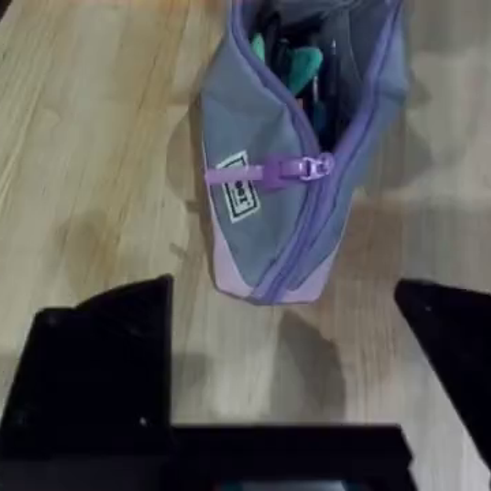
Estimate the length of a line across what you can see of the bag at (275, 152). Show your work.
Physical size ≈ 10.2 cm
Opposite edges: (201, 152), (373, 152)
Apparent size = 373 − 201 = 172 px
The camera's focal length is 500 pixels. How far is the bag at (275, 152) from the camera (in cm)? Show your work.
Depth = focal length × physical size / apparent size = 500 × 10.2 / 172 = 29.7 cm
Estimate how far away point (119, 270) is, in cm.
32.3
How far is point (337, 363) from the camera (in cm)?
32.1
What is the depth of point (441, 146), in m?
0.382
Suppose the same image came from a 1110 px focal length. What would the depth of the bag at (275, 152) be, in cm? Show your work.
Depth = focal length × physical size / apparent size = 1110 × 10.2 / 172 = 65.8 cm
